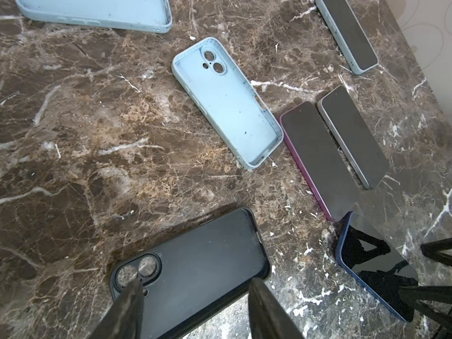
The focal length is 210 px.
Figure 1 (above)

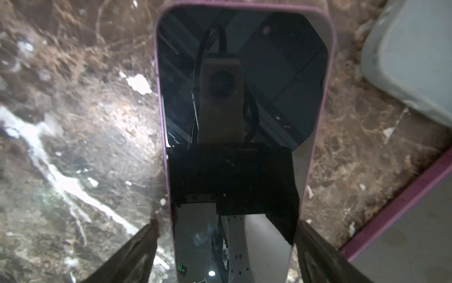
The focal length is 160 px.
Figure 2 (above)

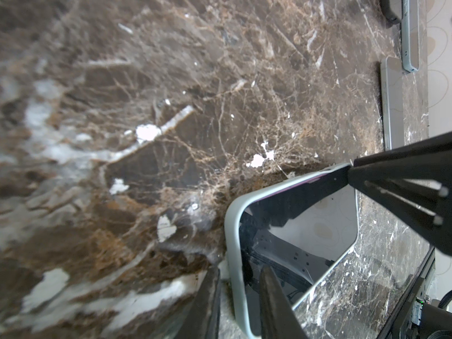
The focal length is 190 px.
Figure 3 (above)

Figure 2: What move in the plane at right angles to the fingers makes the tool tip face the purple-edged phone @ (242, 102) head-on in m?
right by 0.009, up by 0.068
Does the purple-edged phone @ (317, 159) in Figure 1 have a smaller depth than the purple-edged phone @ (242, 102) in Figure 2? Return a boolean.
False
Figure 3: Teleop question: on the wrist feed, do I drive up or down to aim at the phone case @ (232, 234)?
up
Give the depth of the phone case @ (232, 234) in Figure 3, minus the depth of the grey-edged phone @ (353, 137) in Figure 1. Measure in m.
-0.218
